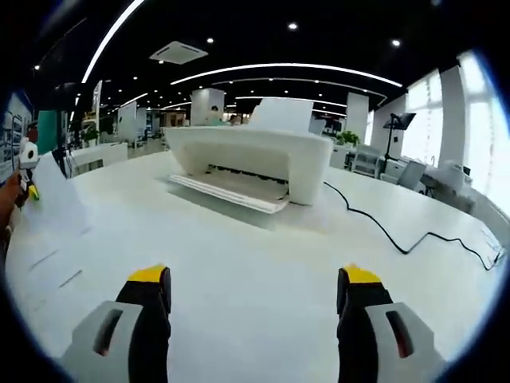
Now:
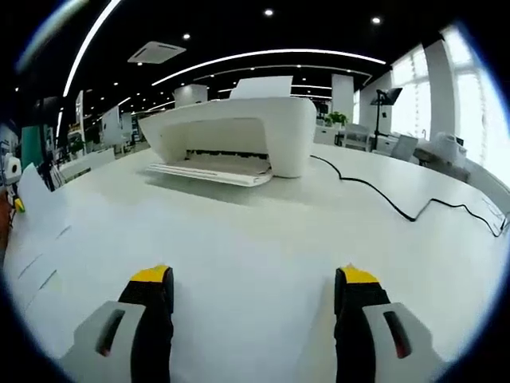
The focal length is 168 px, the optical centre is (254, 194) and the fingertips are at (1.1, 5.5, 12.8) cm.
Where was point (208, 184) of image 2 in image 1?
[229, 204]
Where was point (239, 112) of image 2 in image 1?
[265, 143]
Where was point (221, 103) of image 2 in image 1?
[248, 131]
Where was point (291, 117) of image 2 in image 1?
[312, 156]
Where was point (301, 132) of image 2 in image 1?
[320, 170]
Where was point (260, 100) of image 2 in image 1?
[287, 136]
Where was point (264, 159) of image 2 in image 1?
[281, 184]
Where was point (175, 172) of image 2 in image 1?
[200, 189]
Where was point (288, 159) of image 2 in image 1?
[305, 191]
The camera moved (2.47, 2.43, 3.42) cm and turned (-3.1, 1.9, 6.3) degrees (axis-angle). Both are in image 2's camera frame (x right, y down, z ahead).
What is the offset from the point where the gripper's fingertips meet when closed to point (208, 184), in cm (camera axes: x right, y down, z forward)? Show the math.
In image 1: (229, 204)
Lens distortion: too large to triangulate
Depth ≈ 29.5 cm
Right of the camera ≈ -8.3 cm
Down from the camera ≈ -1.7 cm
From the fingertips = (right, down, depth) - fingertips = (-8.3, -1.7, 29.5) - (1.1, 5.5, 12.8) = (-9.4, -7.2, 16.7) cm
Is that point where the fingertips would close? no
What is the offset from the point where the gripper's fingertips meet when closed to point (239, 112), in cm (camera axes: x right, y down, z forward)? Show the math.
In image 1: (265, 143)
Lens distortion: too large to triangulate
Depth ≈ 23.9 cm
Right of the camera ≈ -2.3 cm
Down from the camera ≈ -12.6 cm
From the fingertips = (right, down, depth) - fingertips = (-2.3, -12.6, 23.9) - (1.1, 5.5, 12.8) = (-3.4, -18.1, 11.1) cm
Is that point where the fingertips would close? no
